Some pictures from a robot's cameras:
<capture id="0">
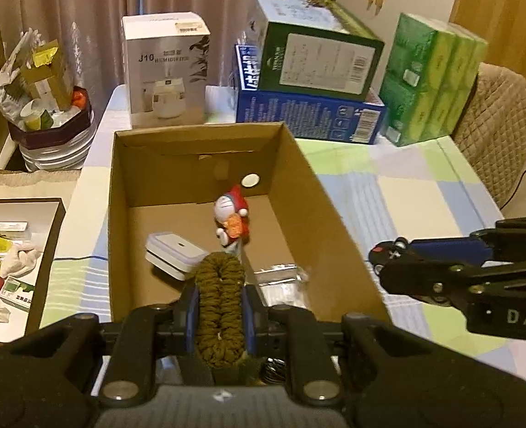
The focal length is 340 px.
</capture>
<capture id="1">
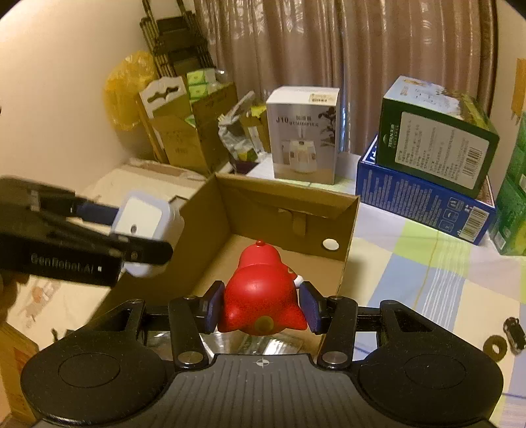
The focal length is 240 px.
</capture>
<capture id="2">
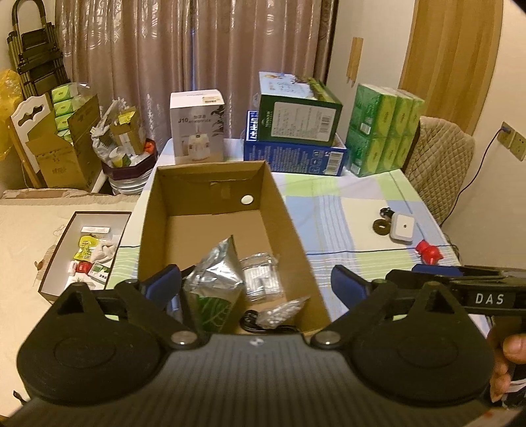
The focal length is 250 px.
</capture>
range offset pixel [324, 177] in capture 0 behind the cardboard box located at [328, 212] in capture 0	0.224 m
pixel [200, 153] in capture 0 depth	0.415 m
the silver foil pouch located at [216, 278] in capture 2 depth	0.320 m
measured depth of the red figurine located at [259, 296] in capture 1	0.117 m
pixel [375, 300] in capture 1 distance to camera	0.315 m
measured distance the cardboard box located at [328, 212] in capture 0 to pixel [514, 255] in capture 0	0.198 m
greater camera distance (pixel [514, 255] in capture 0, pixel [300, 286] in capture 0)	pixel [300, 286] in capture 0
